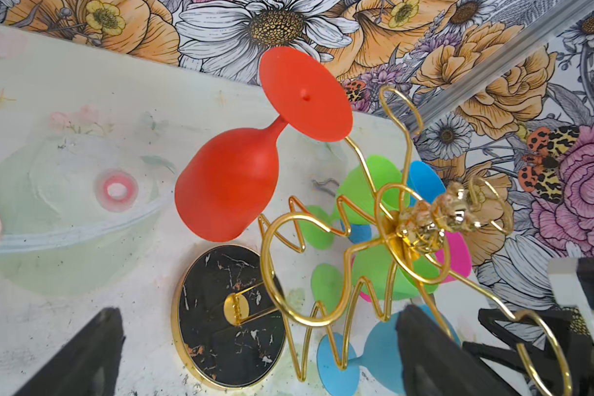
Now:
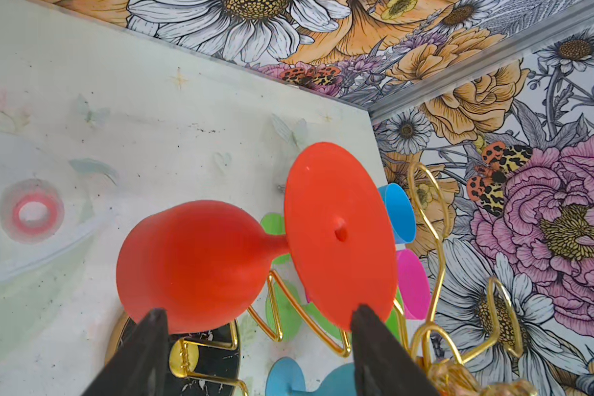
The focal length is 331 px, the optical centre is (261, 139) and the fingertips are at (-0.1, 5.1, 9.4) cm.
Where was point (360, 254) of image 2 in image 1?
[321, 110]
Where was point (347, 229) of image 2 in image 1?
[310, 95]
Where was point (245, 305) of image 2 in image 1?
[263, 190]
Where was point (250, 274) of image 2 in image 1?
[264, 157]
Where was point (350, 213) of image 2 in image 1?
[315, 88]
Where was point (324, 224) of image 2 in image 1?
[294, 93]
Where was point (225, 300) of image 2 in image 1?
[249, 180]
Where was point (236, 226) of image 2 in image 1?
[252, 133]
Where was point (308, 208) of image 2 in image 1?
[283, 85]
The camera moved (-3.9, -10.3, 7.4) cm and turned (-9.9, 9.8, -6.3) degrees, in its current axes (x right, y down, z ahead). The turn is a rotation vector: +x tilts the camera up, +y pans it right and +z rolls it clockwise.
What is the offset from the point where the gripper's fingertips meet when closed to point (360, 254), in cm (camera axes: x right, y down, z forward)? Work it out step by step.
Same point in image 1: (321, 110)
Lens distortion: small
Corrected for the turn = (321, 110) rotated by (9.9, -9.8, 6.3) degrees = (271, 56)
Shift in y = 56 - 254 = -198 px
Pixels from centre = 56 - 139 = -83 px
Depth = (focal length * move down - pixels from centre * move ahead) / shift = (331 * (-10.3) - (-83) * 7.4) / (-198) = (-3409.3 - (-614.2)) / (-198) = -2795.1 / (-198) = 14.1 cm
Right of the camera ≈ 4.2 cm
Down from the camera ≈ 4.6 cm
Offset = (right, down, depth) - fingertips = (4.2, 4.6, 14.1) - (-0.1, 5.1, 9.4) = (4.3, -0.5, 4.7) cm
Between the fingers? no
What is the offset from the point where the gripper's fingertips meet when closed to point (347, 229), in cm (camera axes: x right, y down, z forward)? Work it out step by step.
Same point in image 1: (310, 95)
Lens distortion: small
Corrected for the turn = (310, 95) rotated by (9.9, -9.8, 6.3) degrees = (262, 38)
Shift in y = 38 - 229 = -191 px
Pixels from centre = 38 - 139 = -101 px
Depth = (focal length * move down - pixels from centre * move ahead) / shift = (331 * (-10.3) - (-101) * 7.4) / (-191) = (-3409.3 - (-747.4)) / (-191) = -2661.9 / (-191) = 13.9 cm
Right of the camera ≈ 3.6 cm
Down from the camera ≈ 3.5 cm
Offset = (right, down, depth) - fingertips = (3.6, 3.5, 13.9) - (-0.1, 5.1, 9.4) = (3.7, -1.6, 4.5) cm
Between the fingers? no
